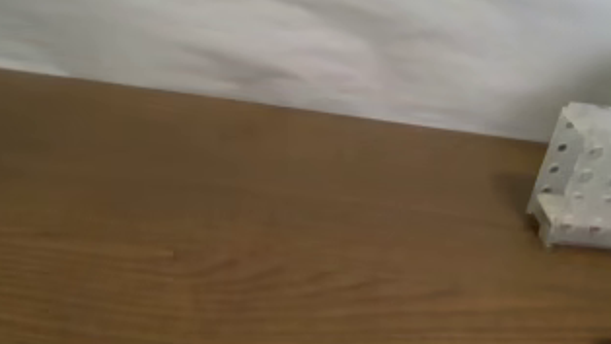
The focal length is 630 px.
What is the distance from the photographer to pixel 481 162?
0.592 metres

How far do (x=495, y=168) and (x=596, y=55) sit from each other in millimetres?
147

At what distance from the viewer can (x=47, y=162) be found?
0.494 m

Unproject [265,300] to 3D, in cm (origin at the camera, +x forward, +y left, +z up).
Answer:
(38.4, 2.5, -7.9)

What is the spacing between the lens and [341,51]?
2.019 ft

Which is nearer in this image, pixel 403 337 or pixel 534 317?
pixel 403 337

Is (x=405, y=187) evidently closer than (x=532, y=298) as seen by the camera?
No

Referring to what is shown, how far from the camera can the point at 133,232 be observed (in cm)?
42.6

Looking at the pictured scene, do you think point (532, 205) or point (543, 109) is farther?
point (543, 109)

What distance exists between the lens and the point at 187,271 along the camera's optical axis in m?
0.397

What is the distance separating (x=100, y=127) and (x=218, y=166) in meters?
0.121

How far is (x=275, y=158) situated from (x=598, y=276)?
0.268m

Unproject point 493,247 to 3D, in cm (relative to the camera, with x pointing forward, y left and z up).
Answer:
(46.7, -13.8, -5.6)

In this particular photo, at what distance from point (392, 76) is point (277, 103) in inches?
4.65

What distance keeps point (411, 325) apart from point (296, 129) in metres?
0.270

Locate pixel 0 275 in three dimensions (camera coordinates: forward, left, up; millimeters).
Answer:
(371, 183, -62)

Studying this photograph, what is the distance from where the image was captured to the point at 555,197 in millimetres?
484

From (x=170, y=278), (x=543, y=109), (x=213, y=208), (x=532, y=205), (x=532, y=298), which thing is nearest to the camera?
(x=170, y=278)

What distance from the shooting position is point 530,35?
598 millimetres

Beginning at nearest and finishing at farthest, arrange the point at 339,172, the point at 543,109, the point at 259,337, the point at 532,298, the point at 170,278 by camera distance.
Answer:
the point at 259,337
the point at 170,278
the point at 532,298
the point at 339,172
the point at 543,109

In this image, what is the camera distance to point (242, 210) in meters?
0.469

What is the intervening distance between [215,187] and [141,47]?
0.211 meters

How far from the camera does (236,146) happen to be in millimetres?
559
